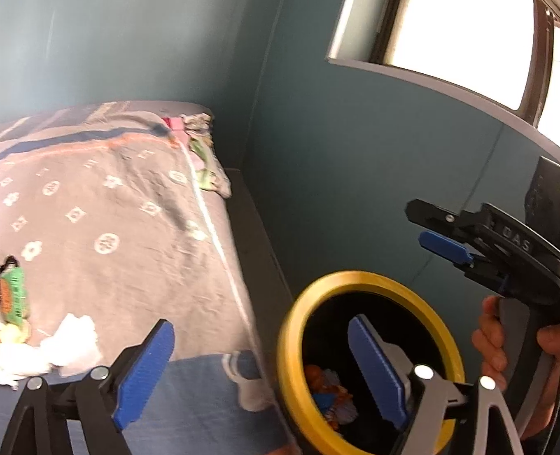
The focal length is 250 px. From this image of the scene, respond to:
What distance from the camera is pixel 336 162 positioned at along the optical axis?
751 millimetres

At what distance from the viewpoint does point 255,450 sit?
181 millimetres

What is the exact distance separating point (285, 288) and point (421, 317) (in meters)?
0.730

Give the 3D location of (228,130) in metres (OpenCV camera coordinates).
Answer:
(-0.340, -0.669, 1.617)

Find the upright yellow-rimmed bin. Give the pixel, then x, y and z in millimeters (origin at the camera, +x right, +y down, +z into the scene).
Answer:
[367, 281], at (128, 75, 347)

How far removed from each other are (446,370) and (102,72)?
1.944m

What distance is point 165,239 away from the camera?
389 mm

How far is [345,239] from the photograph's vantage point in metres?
0.707

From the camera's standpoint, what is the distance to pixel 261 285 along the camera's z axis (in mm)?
1005

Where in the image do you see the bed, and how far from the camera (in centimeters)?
(96, 229), 36.3 centimeters

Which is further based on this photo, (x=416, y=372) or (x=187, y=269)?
(x=187, y=269)

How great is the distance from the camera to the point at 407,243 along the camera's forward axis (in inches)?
19.62

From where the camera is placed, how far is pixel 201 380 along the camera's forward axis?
0.747 ft

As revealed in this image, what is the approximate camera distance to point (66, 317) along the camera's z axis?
0.219 m

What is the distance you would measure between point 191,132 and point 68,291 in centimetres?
70.7

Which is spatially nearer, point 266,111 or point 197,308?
point 197,308

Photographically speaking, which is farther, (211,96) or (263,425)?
(211,96)

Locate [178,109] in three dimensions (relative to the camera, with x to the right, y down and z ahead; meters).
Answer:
(-0.539, -0.665, 1.213)

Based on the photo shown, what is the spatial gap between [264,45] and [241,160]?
854 mm

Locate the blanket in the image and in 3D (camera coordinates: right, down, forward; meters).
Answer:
[104, 204], at (-0.346, -0.056, 0.417)
